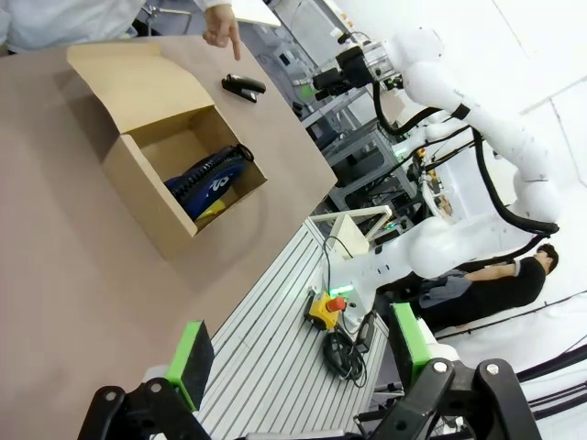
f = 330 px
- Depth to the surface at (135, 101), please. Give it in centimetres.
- 44.8 centimeters
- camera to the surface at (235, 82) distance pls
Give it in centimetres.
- 79.2 centimeters
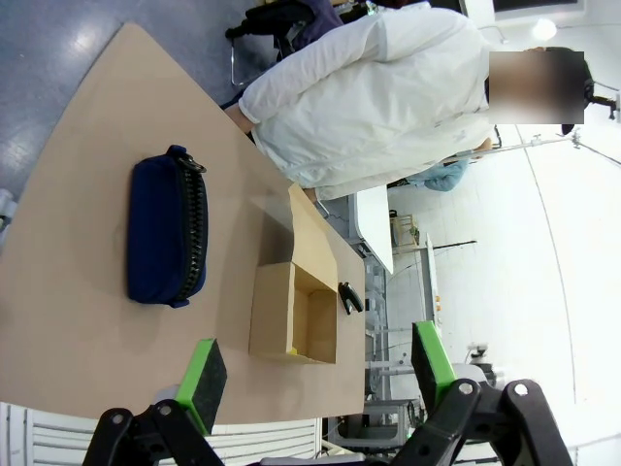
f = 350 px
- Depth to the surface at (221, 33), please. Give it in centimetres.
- 209.9 centimeters
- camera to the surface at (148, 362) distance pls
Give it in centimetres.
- 43.6 centimeters
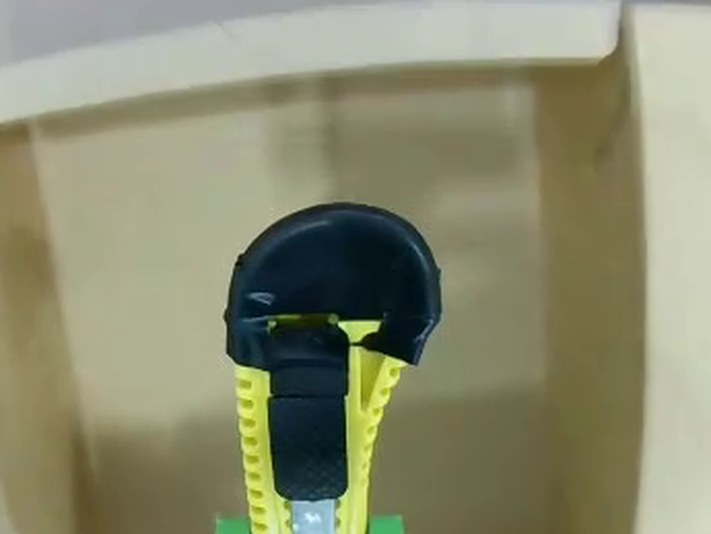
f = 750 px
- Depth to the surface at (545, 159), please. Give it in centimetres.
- 24.7 centimeters
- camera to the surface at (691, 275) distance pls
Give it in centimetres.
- 17.4 centimeters
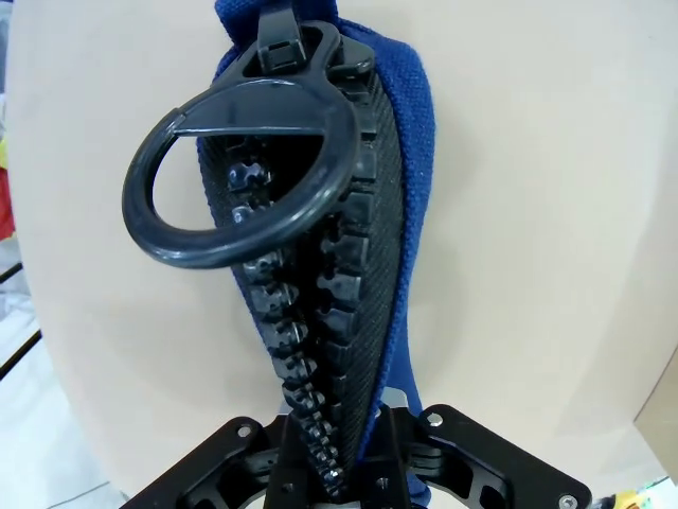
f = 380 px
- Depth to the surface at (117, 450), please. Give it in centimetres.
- 24.6 centimeters
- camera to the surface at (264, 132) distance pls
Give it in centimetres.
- 6.8 centimeters
